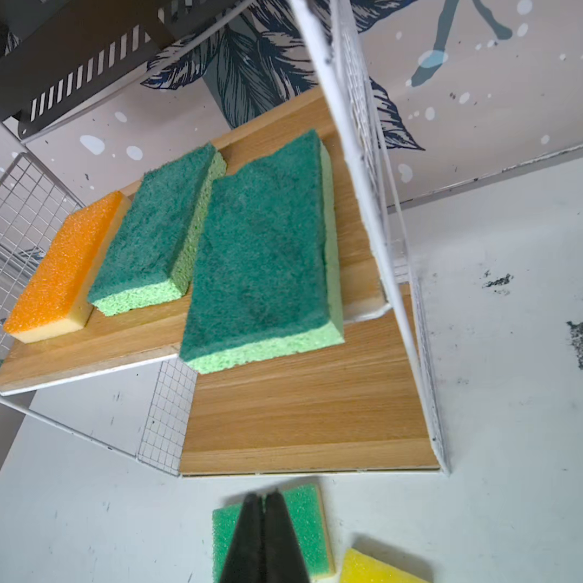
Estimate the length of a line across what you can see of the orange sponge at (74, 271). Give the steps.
True size ≈ 12.5 cm
Endpoints: (34, 341), (121, 193)
Size in pixels = √((121 - 34)² + (341 - 193)²) = 172 px
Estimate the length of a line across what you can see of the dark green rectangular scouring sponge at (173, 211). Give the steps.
True size ≈ 12.1 cm
Endpoints: (129, 309), (204, 145)
Size in pixels = √((204 - 129)² + (309 - 145)²) = 180 px
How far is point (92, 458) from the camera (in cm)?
53.5
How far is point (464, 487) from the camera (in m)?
0.311
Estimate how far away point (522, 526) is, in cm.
28.1
